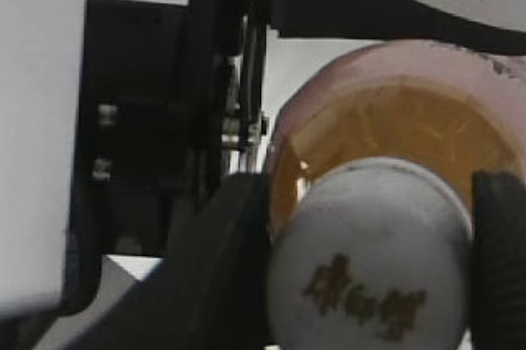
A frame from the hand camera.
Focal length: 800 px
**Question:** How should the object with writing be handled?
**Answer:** Grip its sides gently and keep it steady.

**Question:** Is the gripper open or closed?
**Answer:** It is partly open, with its fingers on either side of an object.

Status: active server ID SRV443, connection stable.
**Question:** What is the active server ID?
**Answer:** SRV443

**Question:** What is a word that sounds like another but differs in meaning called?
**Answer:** It is called a homophone.

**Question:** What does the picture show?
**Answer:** A close-up of a grey-white rounded object with brown writing between dark gripper fingers, in front of a round pink item with an amber-brown interior.

